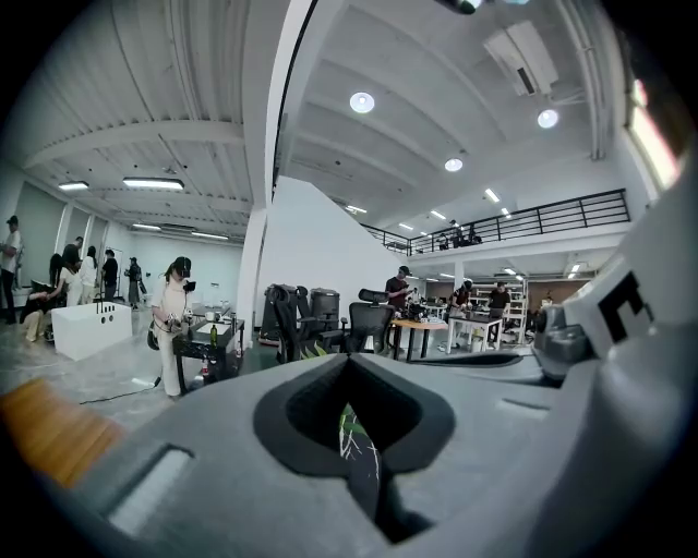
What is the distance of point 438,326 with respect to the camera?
6.837 ft

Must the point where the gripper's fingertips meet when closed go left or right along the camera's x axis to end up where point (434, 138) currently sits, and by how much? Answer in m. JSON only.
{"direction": "right", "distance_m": 2.625}

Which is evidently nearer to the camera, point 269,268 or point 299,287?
point 299,287

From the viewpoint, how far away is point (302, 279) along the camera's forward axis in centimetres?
349.4

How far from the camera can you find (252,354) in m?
2.118

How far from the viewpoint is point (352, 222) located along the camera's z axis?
4.299 m

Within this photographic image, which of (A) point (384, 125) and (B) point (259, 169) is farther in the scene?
(A) point (384, 125)

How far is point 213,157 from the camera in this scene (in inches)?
57.47

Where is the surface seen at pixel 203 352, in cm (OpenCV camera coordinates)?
(-124.6, 64.9, 105.9)

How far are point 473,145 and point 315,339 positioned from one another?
6.761 m

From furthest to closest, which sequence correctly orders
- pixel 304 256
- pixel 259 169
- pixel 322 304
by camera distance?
1. pixel 304 256
2. pixel 322 304
3. pixel 259 169

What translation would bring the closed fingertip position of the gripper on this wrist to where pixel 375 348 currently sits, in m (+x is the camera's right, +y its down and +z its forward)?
(0.295, 0.768, 1.678)

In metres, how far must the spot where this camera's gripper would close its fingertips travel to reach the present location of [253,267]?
2.773

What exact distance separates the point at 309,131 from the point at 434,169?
15.109ft

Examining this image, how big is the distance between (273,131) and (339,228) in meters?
2.844

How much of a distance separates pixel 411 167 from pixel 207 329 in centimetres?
721.4

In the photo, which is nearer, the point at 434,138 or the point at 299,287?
the point at 299,287

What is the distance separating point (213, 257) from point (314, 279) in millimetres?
3381

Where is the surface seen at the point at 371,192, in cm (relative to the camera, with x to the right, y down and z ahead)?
(103.4, -397.7, 719.5)

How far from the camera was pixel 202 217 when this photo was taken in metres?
3.307

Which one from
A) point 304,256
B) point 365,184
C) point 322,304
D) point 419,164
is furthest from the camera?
point 365,184

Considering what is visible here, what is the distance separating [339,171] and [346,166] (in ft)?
1.362

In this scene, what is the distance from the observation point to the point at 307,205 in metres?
3.707

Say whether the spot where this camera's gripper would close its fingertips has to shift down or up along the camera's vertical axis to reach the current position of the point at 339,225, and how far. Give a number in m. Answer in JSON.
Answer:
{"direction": "up", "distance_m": 1.378}

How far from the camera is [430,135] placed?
3784mm

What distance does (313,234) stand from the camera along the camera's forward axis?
3.713m

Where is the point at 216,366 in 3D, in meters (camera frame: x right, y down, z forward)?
(-1.567, 1.065, 1.488)
